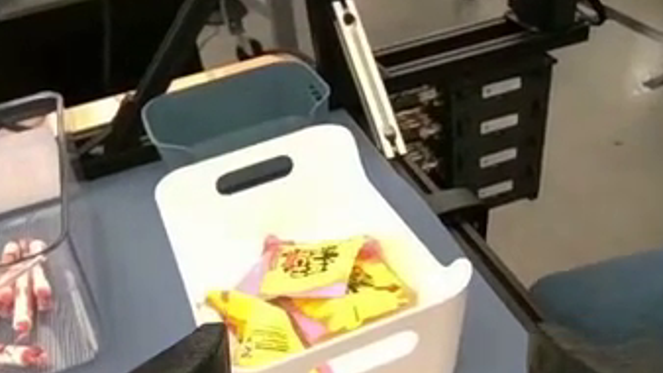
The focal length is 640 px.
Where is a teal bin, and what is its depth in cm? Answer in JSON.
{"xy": [232, 110], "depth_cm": 58.9}
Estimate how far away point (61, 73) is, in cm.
89.7
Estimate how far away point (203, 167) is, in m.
0.44
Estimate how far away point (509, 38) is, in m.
0.67
